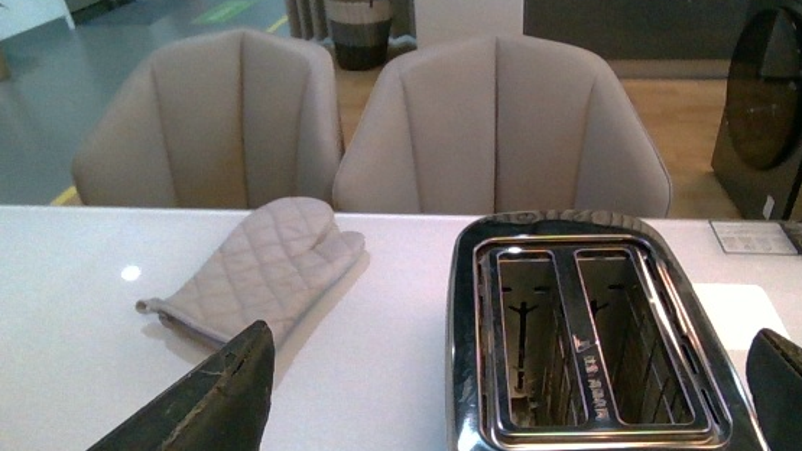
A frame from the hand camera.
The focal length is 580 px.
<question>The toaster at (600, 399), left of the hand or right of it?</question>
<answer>Right</answer>
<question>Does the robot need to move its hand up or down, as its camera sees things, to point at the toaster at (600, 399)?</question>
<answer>Down</answer>
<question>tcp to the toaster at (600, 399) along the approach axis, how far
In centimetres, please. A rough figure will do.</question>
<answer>13 centimetres</answer>
